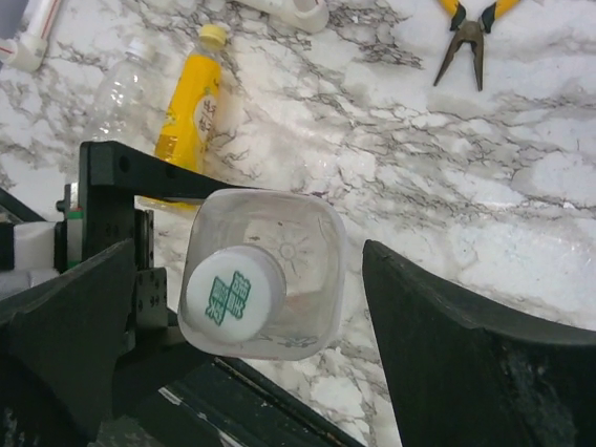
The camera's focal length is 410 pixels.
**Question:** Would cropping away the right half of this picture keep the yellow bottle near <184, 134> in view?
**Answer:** yes

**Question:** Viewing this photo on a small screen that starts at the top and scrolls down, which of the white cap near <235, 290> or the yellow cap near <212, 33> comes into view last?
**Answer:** the white cap

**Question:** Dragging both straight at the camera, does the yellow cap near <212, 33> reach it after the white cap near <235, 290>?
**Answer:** yes

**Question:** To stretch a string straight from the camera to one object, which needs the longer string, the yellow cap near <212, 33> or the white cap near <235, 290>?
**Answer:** the yellow cap

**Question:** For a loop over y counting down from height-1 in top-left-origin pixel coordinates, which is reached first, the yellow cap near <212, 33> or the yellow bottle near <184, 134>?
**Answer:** the yellow bottle

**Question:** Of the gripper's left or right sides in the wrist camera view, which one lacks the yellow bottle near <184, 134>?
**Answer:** right

